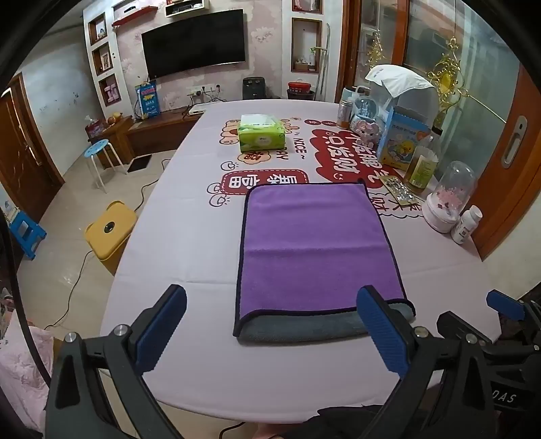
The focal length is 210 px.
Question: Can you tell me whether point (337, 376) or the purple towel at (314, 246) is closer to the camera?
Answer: point (337, 376)

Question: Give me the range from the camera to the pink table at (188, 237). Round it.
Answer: roughly 16 in

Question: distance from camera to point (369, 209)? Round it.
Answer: roughly 17 in

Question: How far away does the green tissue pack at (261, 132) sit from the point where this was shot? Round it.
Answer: roughly 21 in

